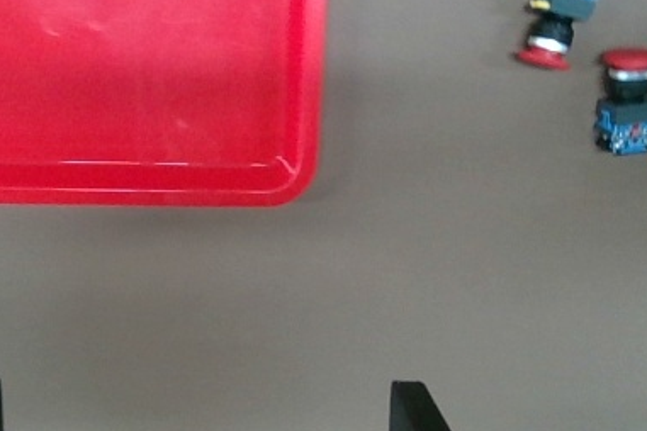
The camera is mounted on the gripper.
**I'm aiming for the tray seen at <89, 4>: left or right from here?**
left

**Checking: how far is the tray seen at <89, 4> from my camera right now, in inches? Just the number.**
19.1

